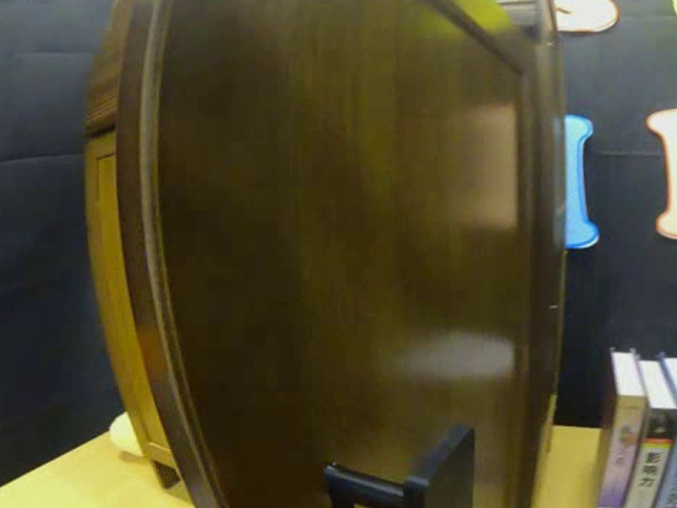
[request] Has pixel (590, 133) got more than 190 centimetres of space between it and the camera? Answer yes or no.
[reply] no
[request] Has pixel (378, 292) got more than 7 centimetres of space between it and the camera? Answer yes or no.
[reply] yes
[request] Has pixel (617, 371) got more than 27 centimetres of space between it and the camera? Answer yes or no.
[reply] yes
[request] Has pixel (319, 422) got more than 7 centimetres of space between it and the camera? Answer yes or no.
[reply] yes
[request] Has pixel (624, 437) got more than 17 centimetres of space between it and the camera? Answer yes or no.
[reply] yes
